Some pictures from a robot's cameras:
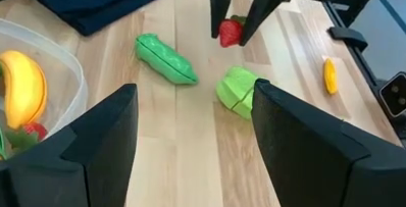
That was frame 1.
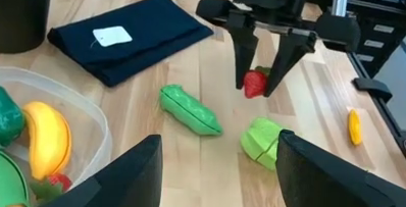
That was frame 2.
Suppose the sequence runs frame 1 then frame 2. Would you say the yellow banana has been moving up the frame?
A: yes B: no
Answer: B
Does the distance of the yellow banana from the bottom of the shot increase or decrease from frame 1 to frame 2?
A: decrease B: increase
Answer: A
